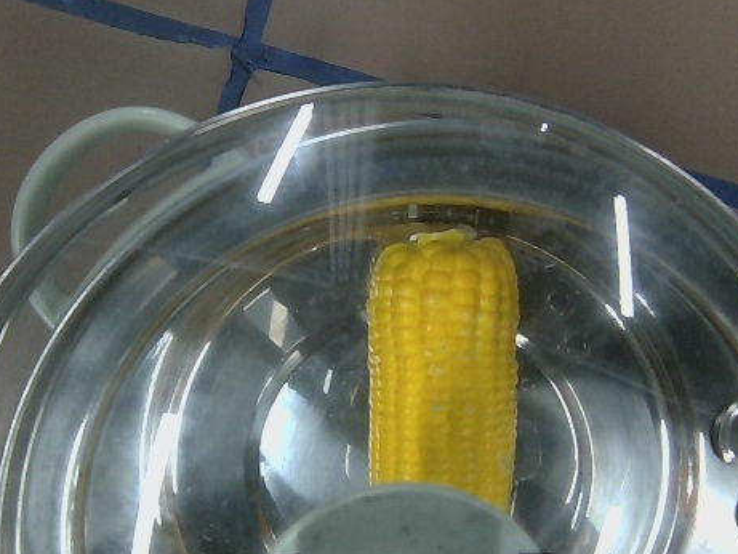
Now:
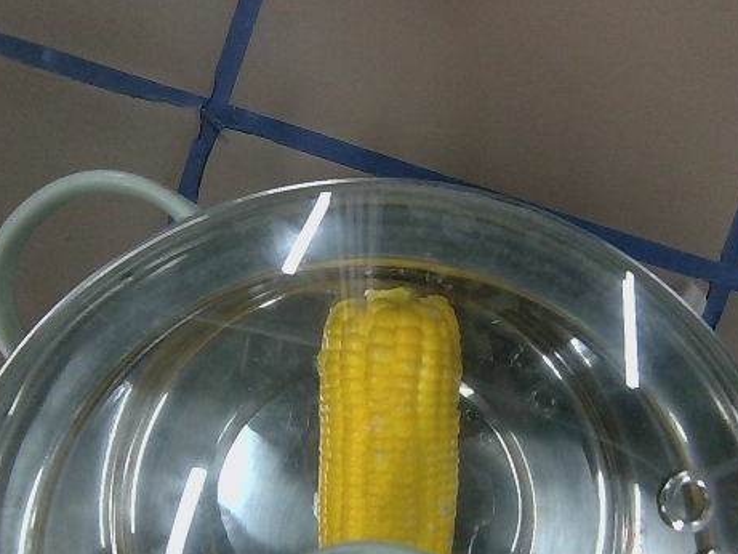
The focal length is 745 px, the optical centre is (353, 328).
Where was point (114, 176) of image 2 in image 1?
[147, 112]
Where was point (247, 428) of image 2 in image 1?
[290, 383]
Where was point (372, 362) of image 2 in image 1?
[427, 309]
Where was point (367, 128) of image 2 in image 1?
[407, 64]
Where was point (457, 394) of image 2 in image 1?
[514, 342]
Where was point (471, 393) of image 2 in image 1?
[526, 342]
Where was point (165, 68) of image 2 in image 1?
[192, 6]
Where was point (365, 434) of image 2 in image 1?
[420, 386]
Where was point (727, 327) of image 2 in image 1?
out of view
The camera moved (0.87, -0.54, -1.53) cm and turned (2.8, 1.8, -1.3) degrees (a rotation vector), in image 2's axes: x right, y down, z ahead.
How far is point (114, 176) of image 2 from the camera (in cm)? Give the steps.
Match in image 1: (147, 112)
Lens distortion: small
Without the rotation = (147, 112) rotated by (-2.8, -1.8, 1.3) degrees = (129, 144)
Parallax in y = 144 - 176 = -32 px
Pixels from centre = 144 - 328 = -184 px
Depth = (focal length * move down - pixels from centre * move ahead) / parallax = (745 * (-0.54) - (-184) * (-1.53)) / (-32) = (-402.3 - 281.52) / (-32) = -683.82 / (-32) = 21.4 cm
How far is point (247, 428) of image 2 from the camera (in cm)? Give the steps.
Match in image 1: (290, 383)
Lens distortion: small
Without the rotation = (290, 383) rotated by (-2.8, -1.8, 1.3) degrees = (264, 418)
Parallax in x = 264 - 247 = 17 px
Pixels from centre = 264 - 353 = -89 px
Depth = (focal length * move right - pixels from centre * move ahead) / parallax = (745 * 0.87 - (-89) * (-1.53)) / 17 = (648.15 - 136.17) / 17 = 511.98 / 17 = 30.1 cm
